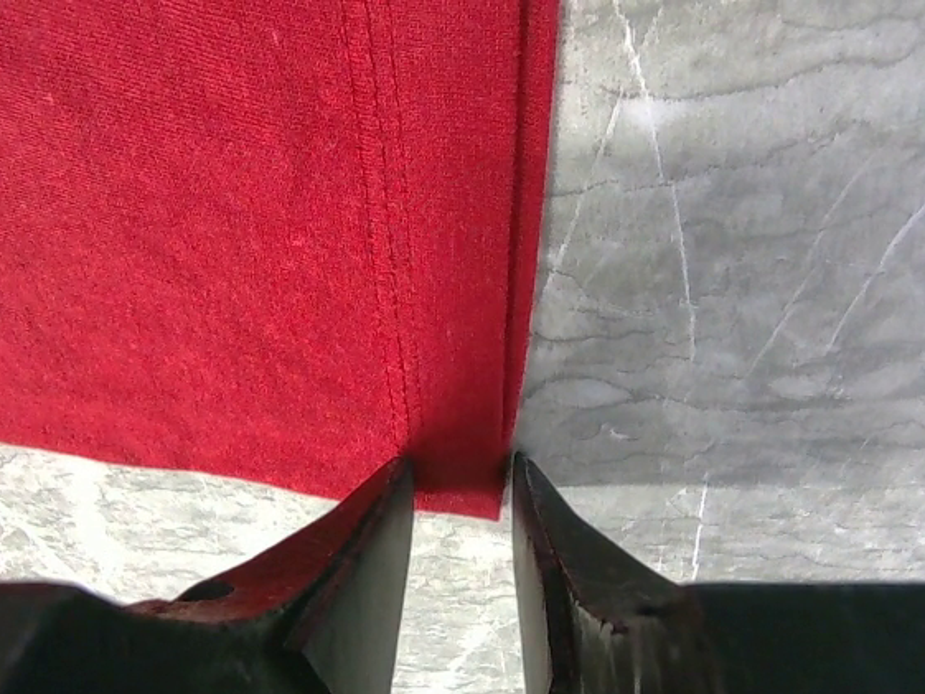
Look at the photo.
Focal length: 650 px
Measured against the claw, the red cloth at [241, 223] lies left.
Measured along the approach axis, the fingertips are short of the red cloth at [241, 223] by 1.5 cm.
